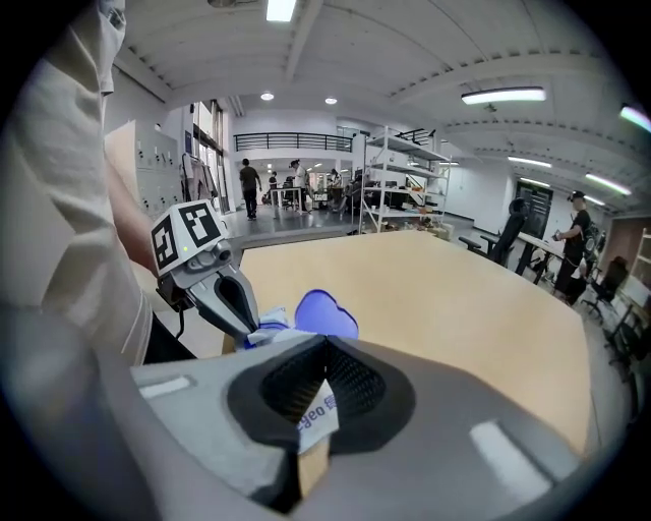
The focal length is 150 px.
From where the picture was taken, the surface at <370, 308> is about 0.323 m away.
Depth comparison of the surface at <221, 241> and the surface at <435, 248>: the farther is the surface at <435, 248>.
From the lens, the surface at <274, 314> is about 0.242 m away.
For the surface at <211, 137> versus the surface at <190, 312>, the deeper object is the surface at <211, 137>.
